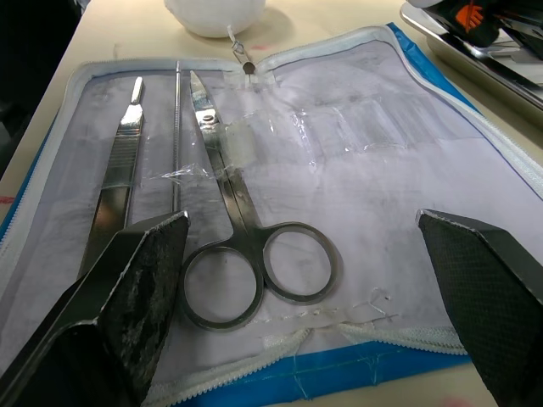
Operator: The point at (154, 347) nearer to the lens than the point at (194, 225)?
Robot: Yes
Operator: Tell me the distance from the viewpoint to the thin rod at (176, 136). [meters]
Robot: It's about 0.134 meters away.
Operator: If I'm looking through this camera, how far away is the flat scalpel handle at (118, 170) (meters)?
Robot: Close to 0.119 meters.
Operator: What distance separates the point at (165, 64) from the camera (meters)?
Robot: That's 0.170 meters.
